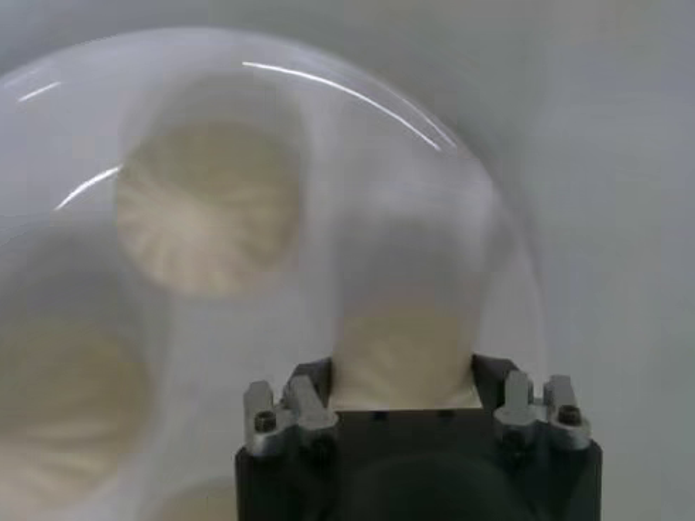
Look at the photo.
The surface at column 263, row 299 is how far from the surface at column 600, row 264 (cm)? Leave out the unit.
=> 20.2
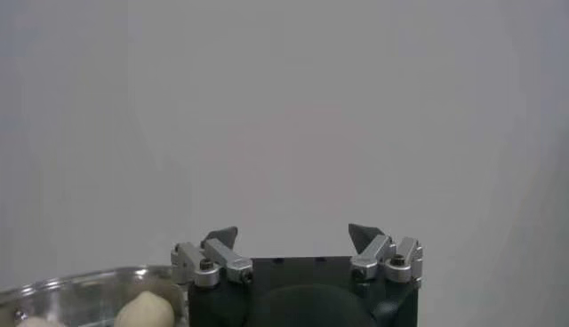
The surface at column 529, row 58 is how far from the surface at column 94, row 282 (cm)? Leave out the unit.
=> 79.2
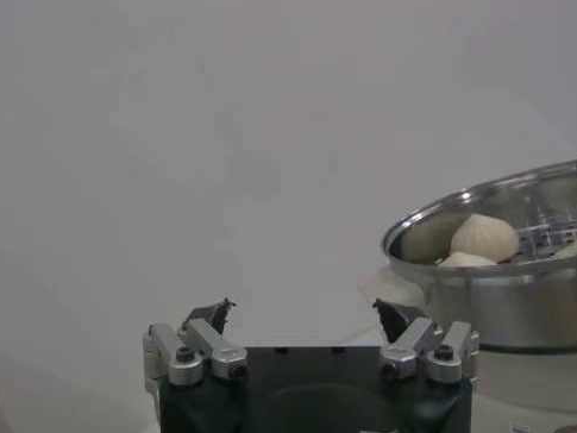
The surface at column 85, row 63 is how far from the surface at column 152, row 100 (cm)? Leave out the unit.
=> 11.1
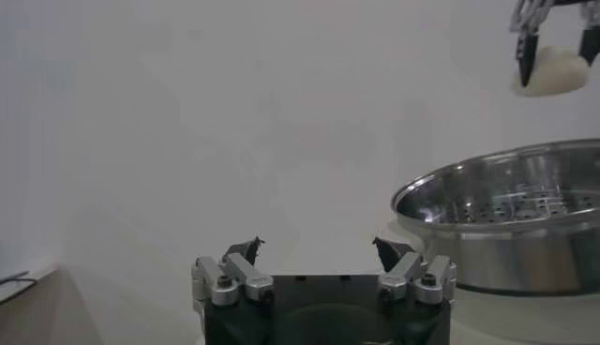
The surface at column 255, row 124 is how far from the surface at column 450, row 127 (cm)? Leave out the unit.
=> 42.4
